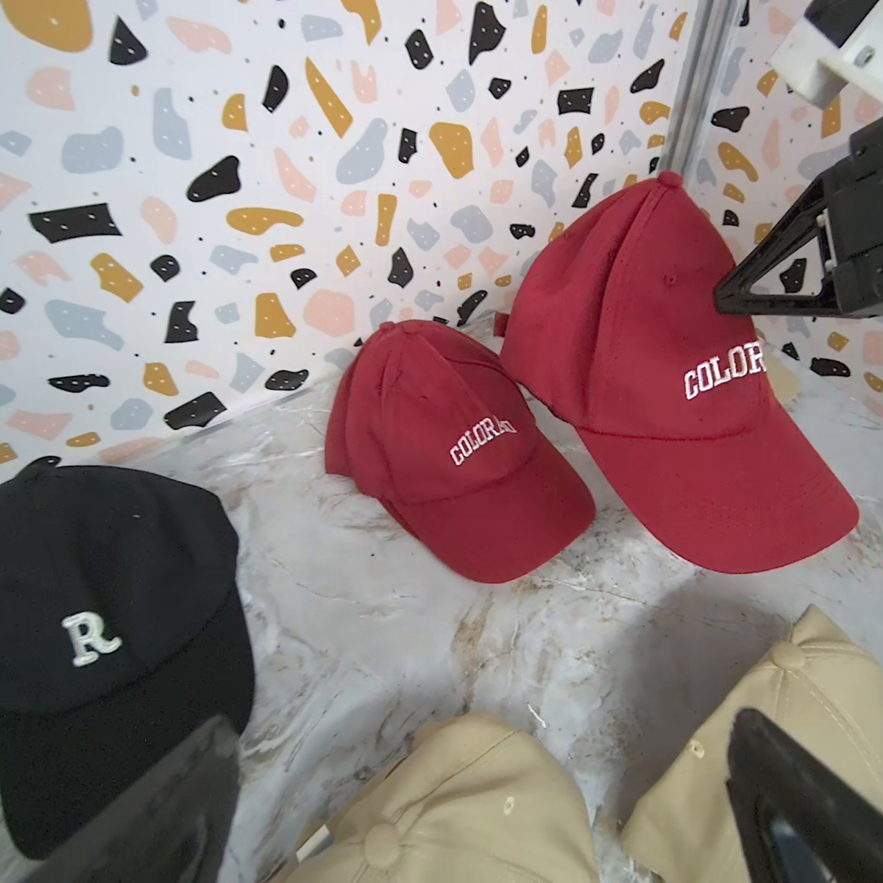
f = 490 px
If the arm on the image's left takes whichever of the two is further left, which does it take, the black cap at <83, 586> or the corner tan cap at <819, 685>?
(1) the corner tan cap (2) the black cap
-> 2
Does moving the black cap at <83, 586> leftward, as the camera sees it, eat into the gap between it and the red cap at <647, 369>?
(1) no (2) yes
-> 1
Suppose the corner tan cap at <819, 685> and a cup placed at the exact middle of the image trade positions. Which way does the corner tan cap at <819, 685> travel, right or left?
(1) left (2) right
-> 1
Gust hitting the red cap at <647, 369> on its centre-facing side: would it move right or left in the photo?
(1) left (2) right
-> 2
